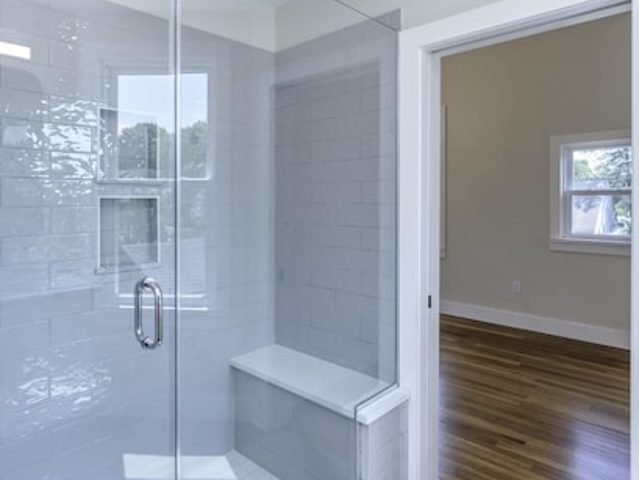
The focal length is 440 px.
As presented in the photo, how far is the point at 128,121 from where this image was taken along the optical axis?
1946 mm

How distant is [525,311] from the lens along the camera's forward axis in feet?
15.3

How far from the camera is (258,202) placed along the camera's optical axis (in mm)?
2561

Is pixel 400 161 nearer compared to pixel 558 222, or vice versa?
pixel 400 161

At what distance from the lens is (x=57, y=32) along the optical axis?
1.75 meters

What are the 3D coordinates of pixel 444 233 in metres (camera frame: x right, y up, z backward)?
(1.46, 0.08, -5.24)

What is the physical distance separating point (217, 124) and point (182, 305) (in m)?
0.98

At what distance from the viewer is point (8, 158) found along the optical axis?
1648 millimetres

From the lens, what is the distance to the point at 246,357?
248 cm

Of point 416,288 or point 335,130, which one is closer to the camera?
point 416,288

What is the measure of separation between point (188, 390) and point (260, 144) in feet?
4.55

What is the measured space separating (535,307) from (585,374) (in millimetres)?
1166

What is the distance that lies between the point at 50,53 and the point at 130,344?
50.9 inches

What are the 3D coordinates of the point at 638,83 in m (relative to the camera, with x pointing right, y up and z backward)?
(1.01, 0.50, -1.43)

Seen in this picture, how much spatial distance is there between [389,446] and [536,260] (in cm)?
329

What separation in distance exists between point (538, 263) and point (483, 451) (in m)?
2.63

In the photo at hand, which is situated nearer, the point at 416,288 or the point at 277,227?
the point at 416,288

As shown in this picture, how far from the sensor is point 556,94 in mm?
4322

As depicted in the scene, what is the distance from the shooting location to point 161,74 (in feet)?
6.58

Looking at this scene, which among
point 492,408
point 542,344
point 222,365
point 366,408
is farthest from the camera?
point 542,344

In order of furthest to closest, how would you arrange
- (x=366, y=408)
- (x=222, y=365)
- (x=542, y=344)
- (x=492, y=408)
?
(x=542, y=344), (x=492, y=408), (x=222, y=365), (x=366, y=408)

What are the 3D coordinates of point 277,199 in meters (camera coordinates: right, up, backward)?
(-0.26, 0.25, -2.60)

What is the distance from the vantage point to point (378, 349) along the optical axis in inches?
88.8
